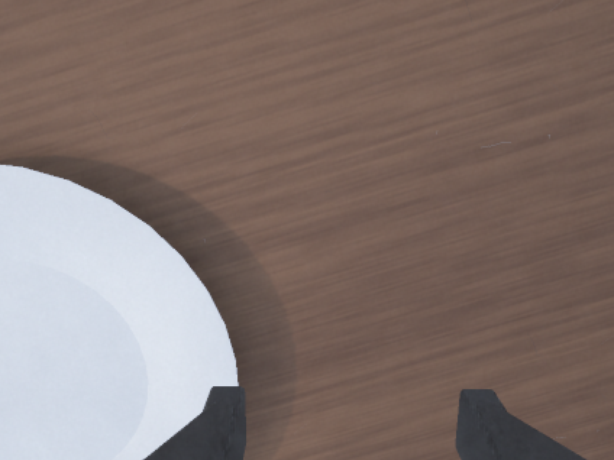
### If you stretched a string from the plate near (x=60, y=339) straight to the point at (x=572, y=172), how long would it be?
0.278 m or so.

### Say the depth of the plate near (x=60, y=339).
About 0.247 m from the camera.

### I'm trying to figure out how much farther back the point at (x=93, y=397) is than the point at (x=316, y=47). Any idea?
0.036 m more distance.

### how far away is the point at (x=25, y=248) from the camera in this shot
About 0.232 m.

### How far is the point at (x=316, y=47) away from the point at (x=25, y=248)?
Around 0.171 m, point to point.

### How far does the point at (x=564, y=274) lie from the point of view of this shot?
The camera is 0.255 m from the point at (x=564, y=274).

